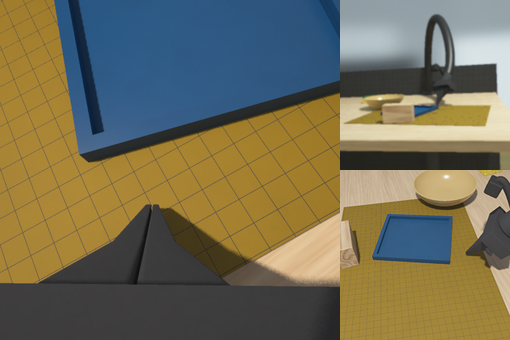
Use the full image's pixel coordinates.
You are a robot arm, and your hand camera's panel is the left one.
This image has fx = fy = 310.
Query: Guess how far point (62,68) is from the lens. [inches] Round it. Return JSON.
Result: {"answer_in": 7}
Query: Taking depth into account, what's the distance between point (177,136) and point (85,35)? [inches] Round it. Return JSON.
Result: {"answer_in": 3}
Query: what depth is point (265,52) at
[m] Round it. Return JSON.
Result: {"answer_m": 0.16}
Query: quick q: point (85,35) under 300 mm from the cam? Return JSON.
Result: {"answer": true}
